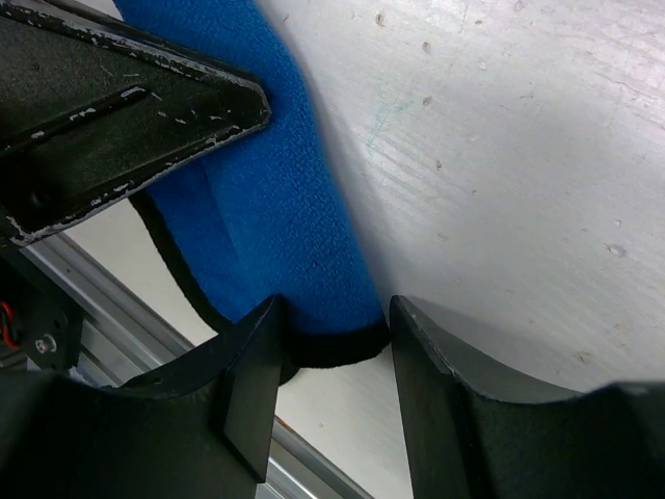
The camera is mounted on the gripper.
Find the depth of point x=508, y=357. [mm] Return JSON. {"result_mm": 139}
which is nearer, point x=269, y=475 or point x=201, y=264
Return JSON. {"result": "point x=201, y=264"}
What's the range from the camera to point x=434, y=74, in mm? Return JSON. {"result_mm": 126}
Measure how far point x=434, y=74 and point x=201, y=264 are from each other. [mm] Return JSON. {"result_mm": 115}
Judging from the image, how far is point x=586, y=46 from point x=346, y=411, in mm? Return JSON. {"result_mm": 157}
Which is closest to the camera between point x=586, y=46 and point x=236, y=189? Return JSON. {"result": "point x=586, y=46"}
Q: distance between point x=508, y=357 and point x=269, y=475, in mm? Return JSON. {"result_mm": 148}
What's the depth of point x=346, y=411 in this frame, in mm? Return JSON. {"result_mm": 180}
